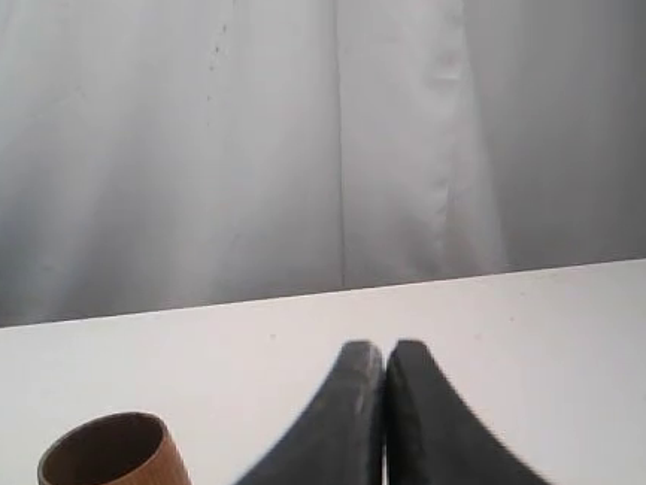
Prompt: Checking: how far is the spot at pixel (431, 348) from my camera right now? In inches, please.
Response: Roughly 24.0 in from the viewpoint.

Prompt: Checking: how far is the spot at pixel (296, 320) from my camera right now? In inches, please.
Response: Roughly 27.1 in from the viewpoint.

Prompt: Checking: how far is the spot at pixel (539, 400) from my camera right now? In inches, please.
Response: Roughly 20.5 in from the viewpoint.

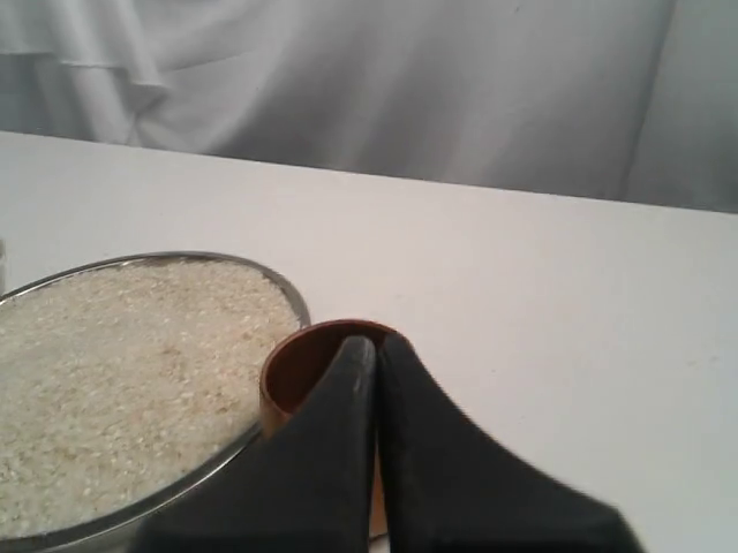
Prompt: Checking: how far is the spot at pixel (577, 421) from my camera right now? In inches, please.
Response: Roughly 12.2 in from the viewpoint.

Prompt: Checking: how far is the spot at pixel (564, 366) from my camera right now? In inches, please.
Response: Roughly 13.7 in from the viewpoint.

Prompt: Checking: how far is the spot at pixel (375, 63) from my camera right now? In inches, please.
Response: Roughly 30.9 in from the viewpoint.

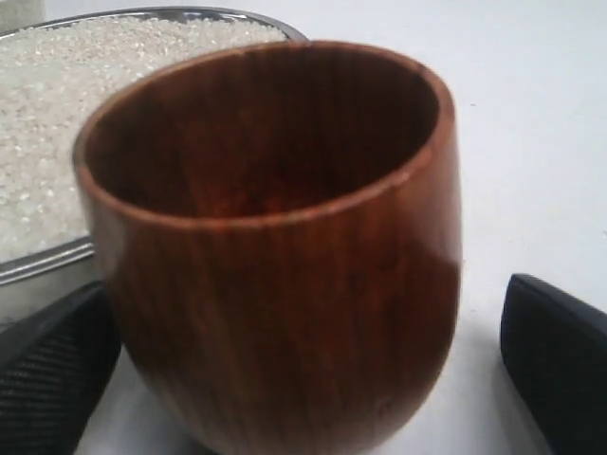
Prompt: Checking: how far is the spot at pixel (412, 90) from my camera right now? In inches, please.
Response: Roughly 3.7 in from the viewpoint.

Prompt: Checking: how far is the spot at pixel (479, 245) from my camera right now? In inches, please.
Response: Roughly 6.5 in from the viewpoint.

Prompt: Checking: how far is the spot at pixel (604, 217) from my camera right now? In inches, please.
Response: Roughly 6.8 in from the viewpoint.

